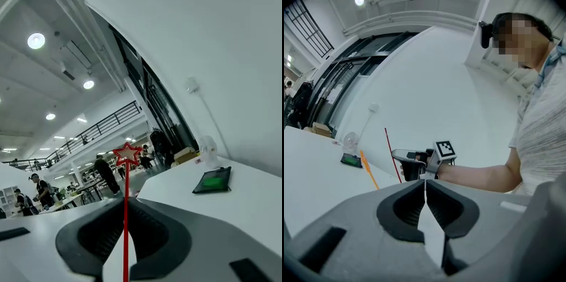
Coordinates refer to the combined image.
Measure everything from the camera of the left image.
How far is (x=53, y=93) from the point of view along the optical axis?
3.82m

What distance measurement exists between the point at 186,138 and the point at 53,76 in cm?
513.7

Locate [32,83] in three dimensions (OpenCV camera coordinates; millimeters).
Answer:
(-4139, -2345, 2735)

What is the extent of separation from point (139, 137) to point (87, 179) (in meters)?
3.33

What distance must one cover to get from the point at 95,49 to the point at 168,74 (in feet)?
12.19

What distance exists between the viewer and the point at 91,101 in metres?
4.88

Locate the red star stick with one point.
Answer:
(126, 247)

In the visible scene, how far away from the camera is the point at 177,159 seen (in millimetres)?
1111

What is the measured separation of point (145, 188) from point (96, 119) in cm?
531.9

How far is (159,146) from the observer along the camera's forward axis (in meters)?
3.46

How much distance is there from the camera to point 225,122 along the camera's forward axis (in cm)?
53.5

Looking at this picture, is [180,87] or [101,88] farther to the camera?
[101,88]

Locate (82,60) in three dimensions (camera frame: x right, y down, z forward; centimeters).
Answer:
(-218.4, -315.2, 330.6)

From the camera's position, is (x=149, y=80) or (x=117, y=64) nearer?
(x=149, y=80)

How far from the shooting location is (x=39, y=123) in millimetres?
4611

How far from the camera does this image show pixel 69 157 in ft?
16.27

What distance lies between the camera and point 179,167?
92.7 centimetres

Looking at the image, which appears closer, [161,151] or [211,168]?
[211,168]
